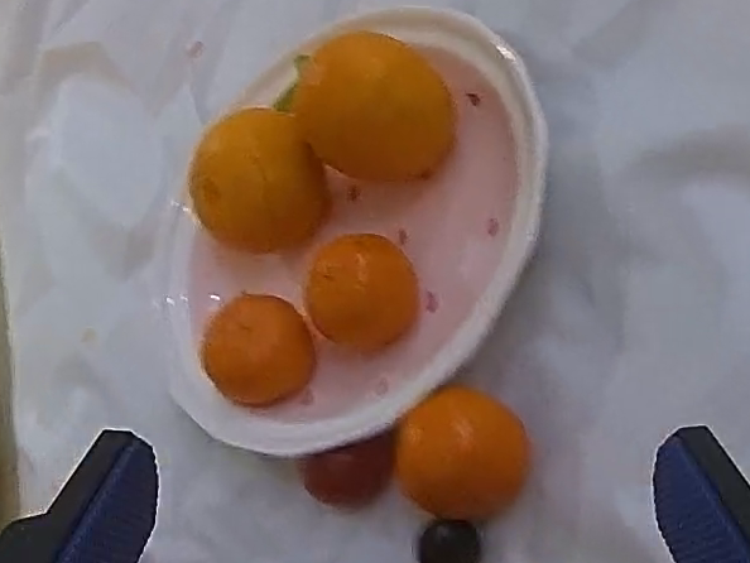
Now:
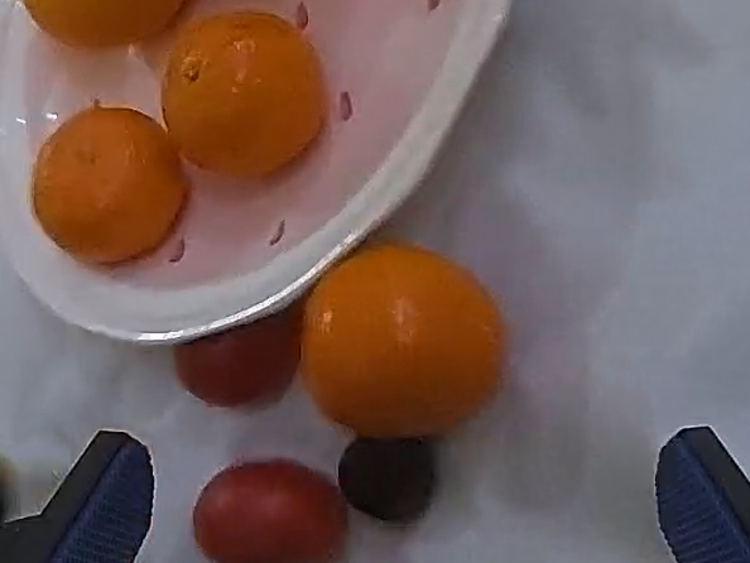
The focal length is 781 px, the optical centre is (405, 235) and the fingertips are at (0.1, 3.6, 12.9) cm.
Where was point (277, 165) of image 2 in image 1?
[382, 342]
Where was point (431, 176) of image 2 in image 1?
[487, 343]
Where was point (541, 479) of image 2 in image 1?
[554, 549]
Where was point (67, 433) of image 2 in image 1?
[203, 534]
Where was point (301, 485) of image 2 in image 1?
out of view
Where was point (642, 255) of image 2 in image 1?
[618, 395]
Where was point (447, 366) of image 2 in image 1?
[492, 466]
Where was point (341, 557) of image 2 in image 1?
out of view
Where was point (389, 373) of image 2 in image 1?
[453, 470]
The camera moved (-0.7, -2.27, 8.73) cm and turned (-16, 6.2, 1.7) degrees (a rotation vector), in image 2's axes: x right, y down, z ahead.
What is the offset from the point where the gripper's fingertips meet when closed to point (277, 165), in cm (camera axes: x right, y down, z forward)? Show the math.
Match in image 1: (382, 342)
Lens distortion: small
Corrected for the turn = (382, 342) rotated by (16, -6.2, -1.7) degrees = (296, 124)
Parallax in y = 124 - 165 = -41 px
Pixels from centre = 124 - 235 = -111 px
Depth = (focal length * move down - pixels from centre * move ahead) / parallax = (781 * (-2.27) - (-111) * 8.73) / (-41) = (-1772.87 - (-969.03)) / (-41) = -803.84 / (-41) = 19.6 cm
Right of the camera = (x - centre x) * depth / focal length = (277 - 405) * 19.6 / 781 = -3.2 cm
Down from the camera = (y - centre y) * depth / focal length = (165 - 235) * 19.6 / 781 = -1.8 cm
Offset = (right, down, depth) - fingertips = (-3.2, -1.8, 19.6) - (0.1, 3.6, 12.9) = (-3.3, -5.4, 6.7) cm
If I closed now, would that point be between the fingertips? no
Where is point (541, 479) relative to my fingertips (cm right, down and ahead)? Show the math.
Match in image 1: (554, 549)
Lens distortion: too large to triangulate
Depth: about 15.7 cm
Right of the camera: about 2.8 cm
Down from the camera: about 5.1 cm
Offset = (right, down, depth) - fingertips = (2.8, 5.1, 15.7) - (0.1, 3.6, 12.9) = (2.7, 1.5, 2.8) cm
If I closed now, would that point be between the fingertips? no
